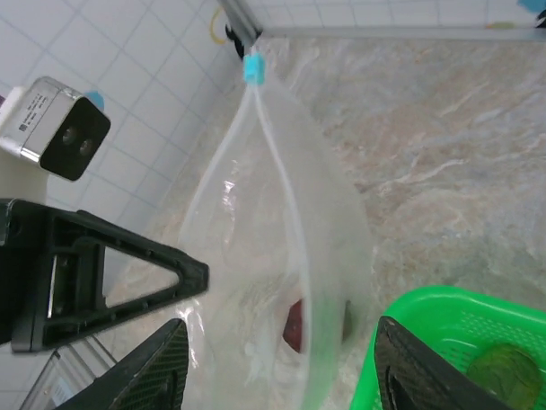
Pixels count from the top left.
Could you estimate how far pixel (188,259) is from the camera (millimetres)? about 182 mm
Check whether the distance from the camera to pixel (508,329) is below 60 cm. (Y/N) Y
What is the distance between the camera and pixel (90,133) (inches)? about 7.4 in
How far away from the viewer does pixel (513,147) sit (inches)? about 17.1 in
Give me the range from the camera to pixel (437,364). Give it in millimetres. about 66 mm
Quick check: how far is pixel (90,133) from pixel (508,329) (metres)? about 0.363 m
